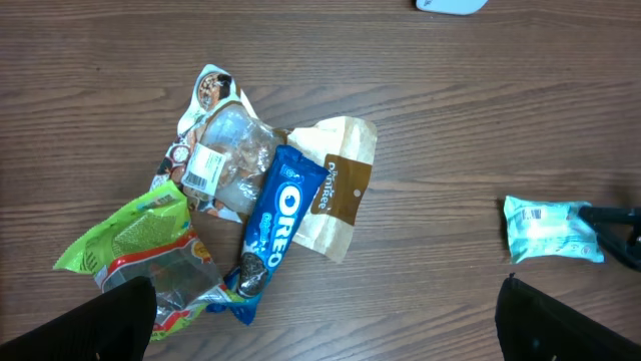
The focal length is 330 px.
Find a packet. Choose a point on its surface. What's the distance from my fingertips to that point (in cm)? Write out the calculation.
Where the fingertips would meet: at (318, 296), depth ≈ 9.5 cm
Packet: at (548, 231), depth ≈ 39.9 cm
Forward = object depth - fingertip depth = 39.9 - 9.5 = 30.4 cm
Right of the fingertips ≈ 28.1 cm
Down from the fingertips ≈ 2.8 cm
Straight-line distance = sqrt(forward^2 + right^2 + down^2) = sqrt(30.4^2 + 28.1^2 + 2.8^2) = 41.5 cm
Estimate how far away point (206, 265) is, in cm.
33.1
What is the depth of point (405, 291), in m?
0.401
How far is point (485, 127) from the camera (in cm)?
42.8
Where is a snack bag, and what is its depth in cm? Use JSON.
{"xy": [143, 244], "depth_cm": 30.9}
